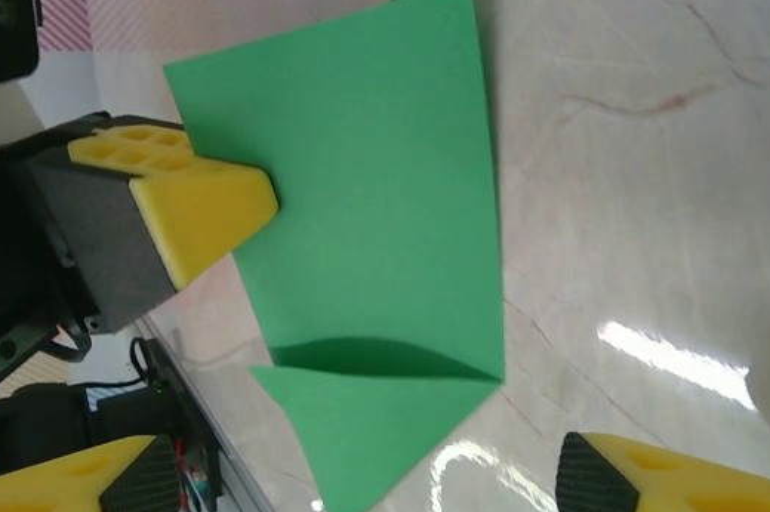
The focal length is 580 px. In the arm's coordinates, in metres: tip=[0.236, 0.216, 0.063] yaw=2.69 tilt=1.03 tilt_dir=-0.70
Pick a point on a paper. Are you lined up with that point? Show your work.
Paper: at (365, 213)
Where the gripper would land if lowered vertically: (593, 375)
Gap right in the image ≈ -0.068 m
Gap up in the image ≈ 0.025 m
Image right, in the arm's axes = (cos(yaw), sin(yaw)) = (cos(2.69), sin(2.69)) = (-0.900, 0.436)
Image up, in the arm's axes = (-sin(yaw), cos(yaw)) = (-0.436, -0.900)
Move = gap right * image right + gap up * image up = -0.068 * (-0.900, 0.436) + 0.025 * (-0.436, -0.900) = (0.050, -0.052) m
Goal = tip + move = (0.236, 0.216) + (0.050, -0.052) = (0.286, 0.164) m
Distance to move = sqrt(0.050^2 + (-0.052)^2) = 0.072 m
Lined up (within 0.02 m)? 0.072 >= 0.02, so no
